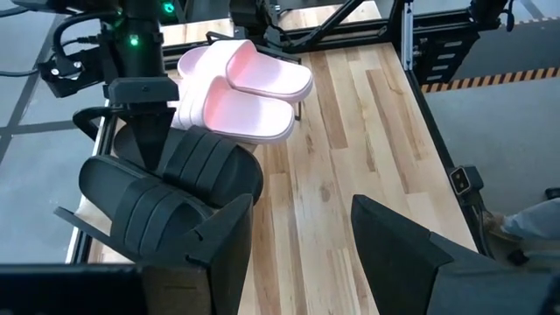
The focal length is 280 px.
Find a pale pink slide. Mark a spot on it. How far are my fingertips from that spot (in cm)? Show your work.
Where the fingertips would meet: pixel (308, 209), depth ≈ 11.0 cm
Pale pink slide: pixel (267, 77), depth ≈ 50.1 cm
Forward = object depth - fingertip depth = 50.1 - 11.0 = 39.1 cm
Right of the fingertips ≈ -3.6 cm
Down from the fingertips ≈ -16.5 cm
Straight-line distance = √(forward² + right² + down²) = √(39.1² + (-3.6)² + (-16.5)²) = 42.6 cm
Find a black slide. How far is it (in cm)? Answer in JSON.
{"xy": [206, 166], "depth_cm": 40.2}
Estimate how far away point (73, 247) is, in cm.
54.8
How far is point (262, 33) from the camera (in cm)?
72.8
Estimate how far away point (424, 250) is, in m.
0.065
